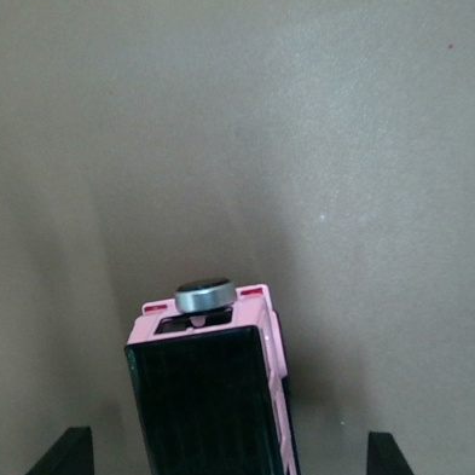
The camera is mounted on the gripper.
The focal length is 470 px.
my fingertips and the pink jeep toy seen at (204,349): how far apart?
47 millimeters

